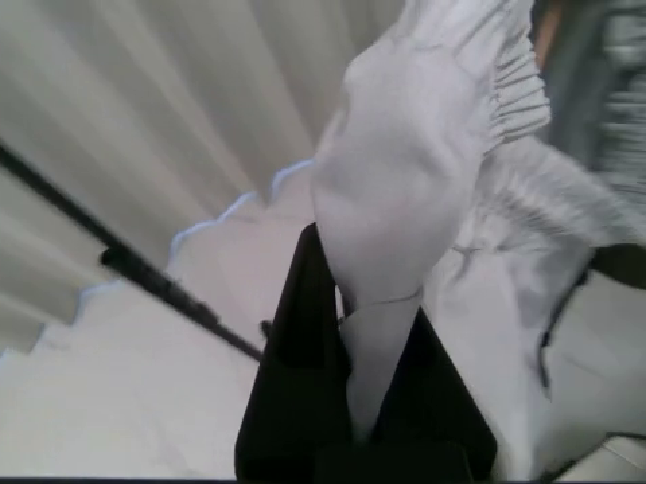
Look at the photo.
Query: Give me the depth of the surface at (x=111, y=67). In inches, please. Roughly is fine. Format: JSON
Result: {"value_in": 39}
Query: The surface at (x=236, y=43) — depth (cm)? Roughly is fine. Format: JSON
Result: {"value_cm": 111}
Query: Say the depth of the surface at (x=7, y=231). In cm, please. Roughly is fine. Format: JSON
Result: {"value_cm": 115}
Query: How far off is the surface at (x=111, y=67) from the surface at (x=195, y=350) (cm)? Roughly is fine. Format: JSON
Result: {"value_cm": 79}
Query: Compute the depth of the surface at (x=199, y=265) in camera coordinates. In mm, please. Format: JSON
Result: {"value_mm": 1422}
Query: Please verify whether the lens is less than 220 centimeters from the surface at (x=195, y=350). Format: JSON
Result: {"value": true}
